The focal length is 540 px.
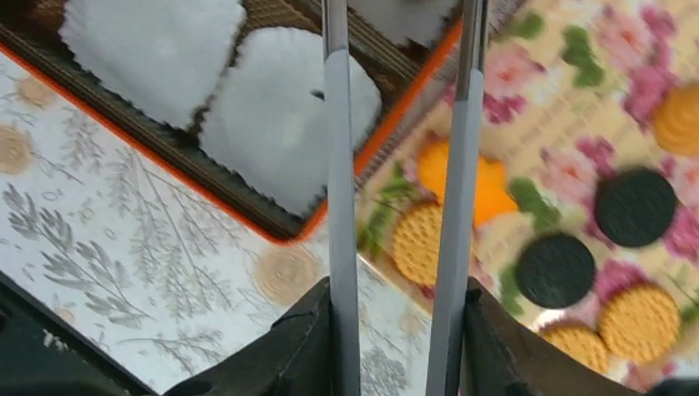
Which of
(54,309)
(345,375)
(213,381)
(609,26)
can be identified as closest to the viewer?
(213,381)

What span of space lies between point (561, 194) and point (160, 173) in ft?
0.766

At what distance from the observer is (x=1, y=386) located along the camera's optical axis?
36mm

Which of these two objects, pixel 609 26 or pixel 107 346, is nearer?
pixel 609 26

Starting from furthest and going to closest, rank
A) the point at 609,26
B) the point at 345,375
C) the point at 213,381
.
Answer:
the point at 609,26, the point at 345,375, the point at 213,381

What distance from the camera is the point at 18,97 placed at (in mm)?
325

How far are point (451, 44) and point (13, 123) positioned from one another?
0.824 feet

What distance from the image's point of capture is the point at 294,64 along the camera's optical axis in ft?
0.992

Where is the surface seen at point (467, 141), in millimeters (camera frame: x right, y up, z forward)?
(27, 13, 122)

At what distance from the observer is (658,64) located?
11.43 inches

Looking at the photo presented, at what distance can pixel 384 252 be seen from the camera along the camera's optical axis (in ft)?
1.030

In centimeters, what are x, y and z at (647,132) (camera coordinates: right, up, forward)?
(17.1, 3.8, 29.5)

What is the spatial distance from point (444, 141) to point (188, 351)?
0.660 feet

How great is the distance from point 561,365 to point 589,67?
0.258m

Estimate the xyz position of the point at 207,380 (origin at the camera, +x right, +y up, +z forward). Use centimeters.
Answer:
(-2.0, -2.6, 7.8)

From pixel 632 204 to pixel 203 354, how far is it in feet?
0.886

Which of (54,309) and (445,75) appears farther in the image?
(54,309)

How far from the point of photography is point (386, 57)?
0.922 feet

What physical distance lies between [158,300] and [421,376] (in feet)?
0.549

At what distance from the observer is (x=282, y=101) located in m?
0.306

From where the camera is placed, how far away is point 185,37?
0.305 meters

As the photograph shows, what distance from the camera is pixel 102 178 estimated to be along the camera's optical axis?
328 millimetres

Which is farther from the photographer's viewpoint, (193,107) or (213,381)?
(193,107)
